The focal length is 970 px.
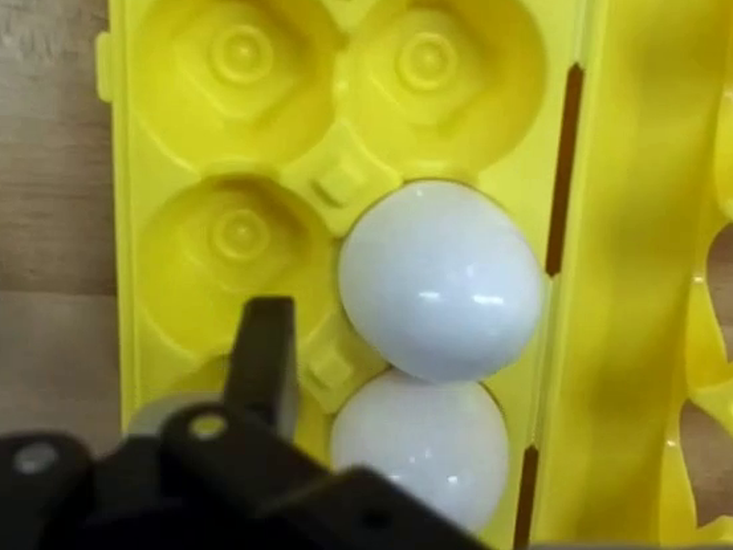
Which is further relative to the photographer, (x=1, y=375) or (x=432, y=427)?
(x=1, y=375)

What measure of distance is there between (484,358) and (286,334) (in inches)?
3.31

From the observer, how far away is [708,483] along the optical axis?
29.7cm

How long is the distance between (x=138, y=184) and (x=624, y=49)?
4.94 inches

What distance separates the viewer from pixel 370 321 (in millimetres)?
225

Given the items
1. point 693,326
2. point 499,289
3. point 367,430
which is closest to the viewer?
point 499,289

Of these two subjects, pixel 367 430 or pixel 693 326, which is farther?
pixel 693 326

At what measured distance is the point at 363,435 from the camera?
0.234 m

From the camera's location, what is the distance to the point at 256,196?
249 mm

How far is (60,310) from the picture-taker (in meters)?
0.264

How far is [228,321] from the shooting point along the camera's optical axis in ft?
0.847

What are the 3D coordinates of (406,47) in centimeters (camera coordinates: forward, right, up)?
(24.3, 1.0, 5.8)

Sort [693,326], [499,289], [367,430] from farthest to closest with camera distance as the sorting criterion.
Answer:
[693,326]
[367,430]
[499,289]

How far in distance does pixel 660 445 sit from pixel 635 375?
0.077 feet

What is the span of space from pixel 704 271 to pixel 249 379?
0.563 ft

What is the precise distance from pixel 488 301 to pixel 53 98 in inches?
4.73

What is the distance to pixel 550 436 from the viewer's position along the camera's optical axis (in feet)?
0.843

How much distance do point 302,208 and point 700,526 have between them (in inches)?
6.48

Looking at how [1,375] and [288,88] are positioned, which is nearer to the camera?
[288,88]

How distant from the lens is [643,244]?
0.861 ft

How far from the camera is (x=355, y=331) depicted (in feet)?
0.786

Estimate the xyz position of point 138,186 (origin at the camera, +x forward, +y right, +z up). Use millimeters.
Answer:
(220, -52, 20)

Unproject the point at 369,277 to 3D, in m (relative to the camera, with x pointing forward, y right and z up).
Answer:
(0.223, 0.001, -0.001)
